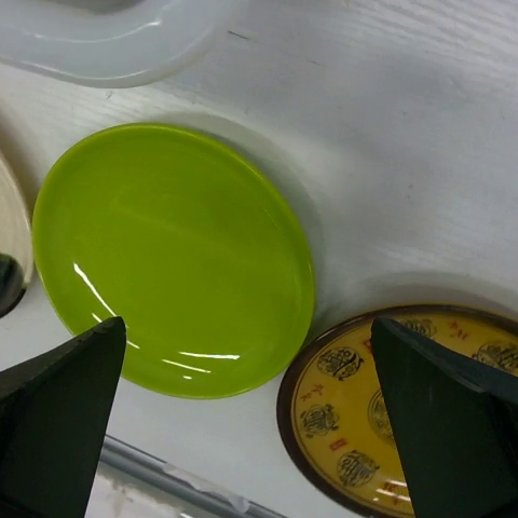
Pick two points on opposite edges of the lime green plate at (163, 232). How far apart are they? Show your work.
Physical size ~ 15.0 cm
Edge pixels: (59, 158), (290, 360)
Size in pixels = sqrt((290 - 59)**2 + (360 - 158)**2) = 307 px
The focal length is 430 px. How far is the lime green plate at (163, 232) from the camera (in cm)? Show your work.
Distance = focal length * physical size / size in pixels = 430 * 15.0 / 307 = 21.0 cm
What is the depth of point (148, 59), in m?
0.184
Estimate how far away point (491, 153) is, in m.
0.166
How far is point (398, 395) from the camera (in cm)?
12.1
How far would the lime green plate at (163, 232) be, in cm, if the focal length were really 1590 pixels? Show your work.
Distance = focal length * physical size / size in pixels = 1590 * 15.0 / 307 = 77.7 cm
